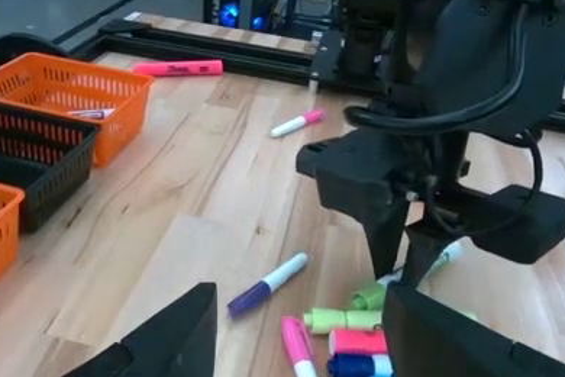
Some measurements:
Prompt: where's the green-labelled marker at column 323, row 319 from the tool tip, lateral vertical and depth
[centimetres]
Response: The green-labelled marker at column 323, row 319 is 3.3cm to the right, 12.0cm down and 19.1cm forward.

